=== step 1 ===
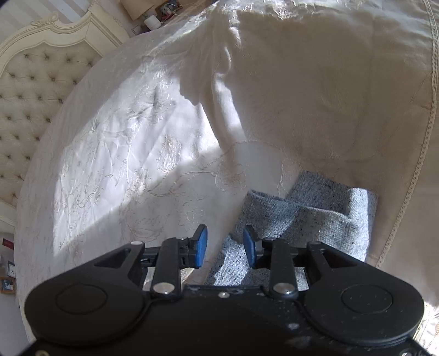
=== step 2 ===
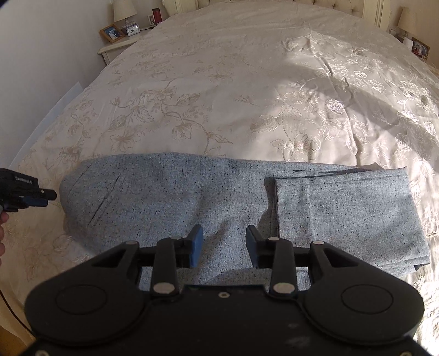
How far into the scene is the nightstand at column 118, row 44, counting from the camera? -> about 124.4 centimeters
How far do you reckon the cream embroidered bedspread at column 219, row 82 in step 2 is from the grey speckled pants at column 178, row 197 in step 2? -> about 34.2 centimeters
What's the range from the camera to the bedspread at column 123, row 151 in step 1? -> about 39.7 centimeters
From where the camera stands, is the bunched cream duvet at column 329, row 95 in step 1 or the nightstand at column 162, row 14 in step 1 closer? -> the bunched cream duvet
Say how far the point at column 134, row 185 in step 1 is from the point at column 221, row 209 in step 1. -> about 17.8 centimeters
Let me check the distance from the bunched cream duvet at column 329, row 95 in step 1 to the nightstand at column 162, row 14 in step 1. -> about 183.9 centimeters
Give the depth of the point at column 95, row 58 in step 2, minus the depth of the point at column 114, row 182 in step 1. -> 93.6 centimeters
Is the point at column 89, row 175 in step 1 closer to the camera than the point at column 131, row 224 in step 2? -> no
